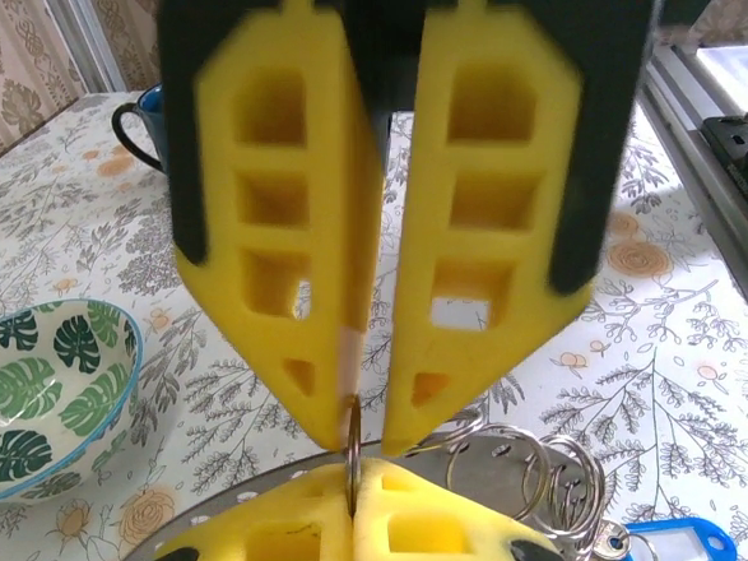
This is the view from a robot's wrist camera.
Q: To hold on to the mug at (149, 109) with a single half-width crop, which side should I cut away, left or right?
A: right
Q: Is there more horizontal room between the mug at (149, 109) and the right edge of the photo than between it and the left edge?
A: yes
